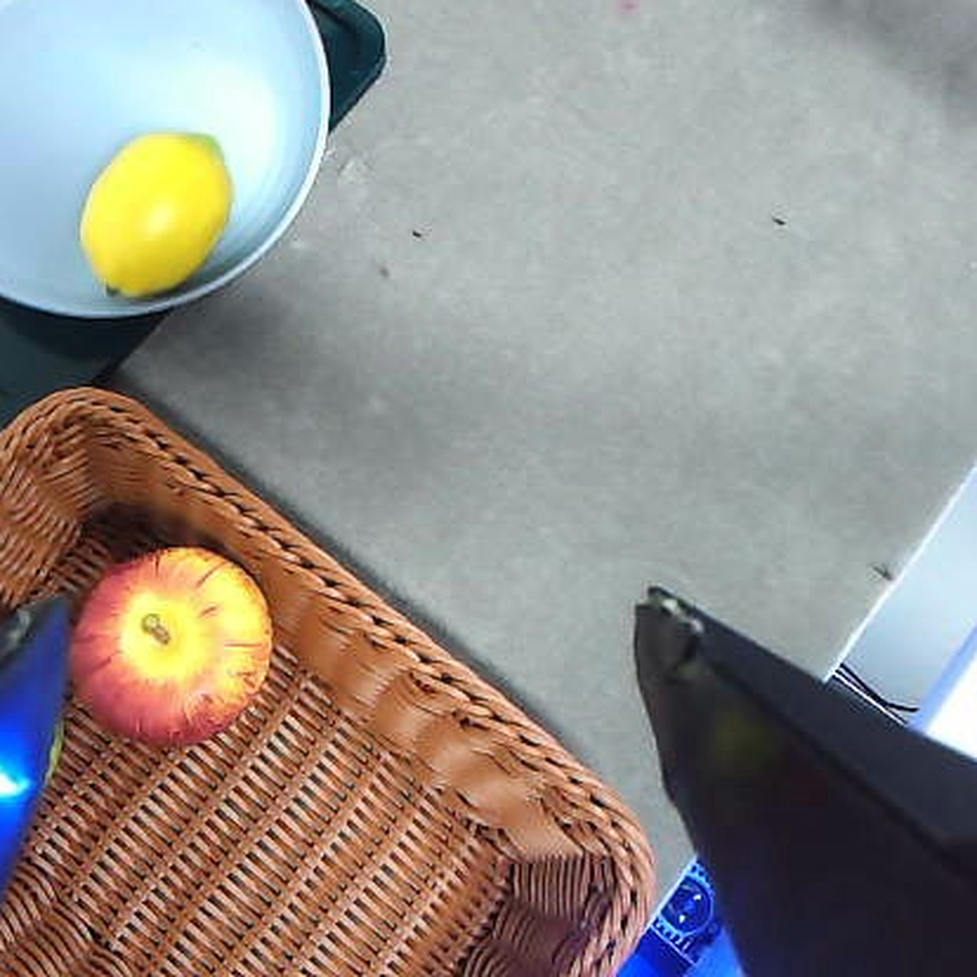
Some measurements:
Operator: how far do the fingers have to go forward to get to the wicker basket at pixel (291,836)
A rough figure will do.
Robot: roughly 23 centimeters
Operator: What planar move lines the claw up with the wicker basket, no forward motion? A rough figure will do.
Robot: left 3 centimeters; down 24 centimeters
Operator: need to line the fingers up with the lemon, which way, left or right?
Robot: left
